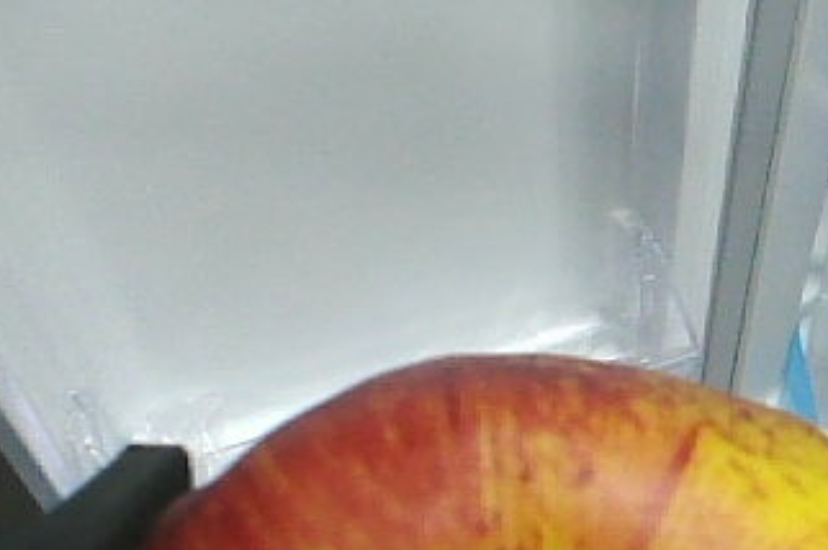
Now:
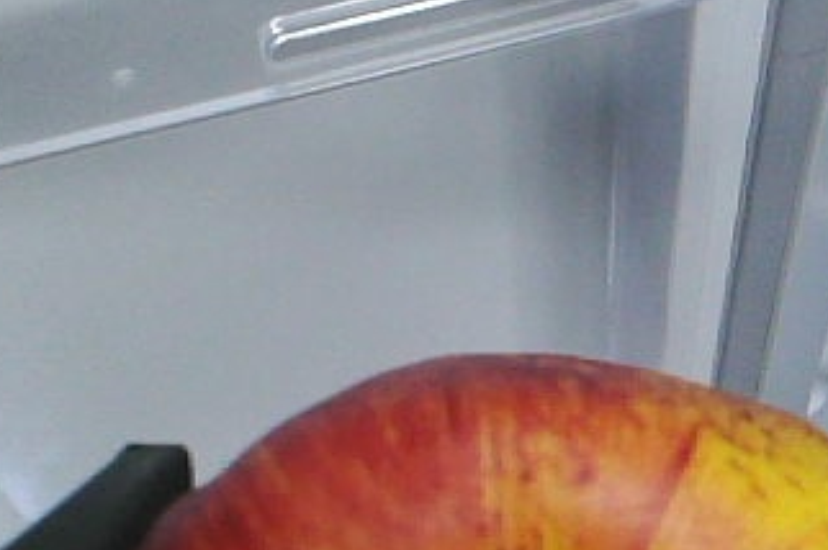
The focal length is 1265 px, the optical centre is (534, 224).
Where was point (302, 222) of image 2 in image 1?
[373, 9]
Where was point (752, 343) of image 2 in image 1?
[757, 164]
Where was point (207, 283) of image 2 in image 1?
[290, 66]
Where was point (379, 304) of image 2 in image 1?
[434, 99]
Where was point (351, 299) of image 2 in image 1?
[410, 92]
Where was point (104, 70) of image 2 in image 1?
out of view
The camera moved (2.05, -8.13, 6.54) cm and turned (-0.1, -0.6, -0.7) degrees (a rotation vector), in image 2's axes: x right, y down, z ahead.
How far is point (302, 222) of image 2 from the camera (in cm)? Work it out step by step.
Match in image 1: (373, 9)
Lens distortion: small
Corrected for the turn = (373, 9) rotated by (0.1, 0.6, 0.7) degrees = (389, 5)
Disparity in y = 5 - 222 = -217 px
Pixels from centre = 5 - 224 = -219 px
Depth = (focal length * move down - pixels from centre * move ahead) / disparity = (1265 * (-8.13) - (-219) * 6.54) / (-217) = (-10284.45 - (-1432.26)) / (-217) = -8852.19 / (-217) = 40.8 cm
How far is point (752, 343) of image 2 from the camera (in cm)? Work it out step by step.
Match in image 1: (757, 164)
Lens distortion: small
Corrected for the turn = (757, 164) rotated by (0.1, 0.6, 0.7) degrees = (771, 164)
Disparity in y = 164 - 343 = -179 px
Pixels from centre = 164 - 224 = -60 px
Depth = (focal length * move down - pixels from centre * move ahead) / disparity = (1265 * (-8.13) - (-60) * 6.54) / (-179) = (-10284.45 - (-392.4)) / (-179) = -9892.05 / (-179) = 55.3 cm
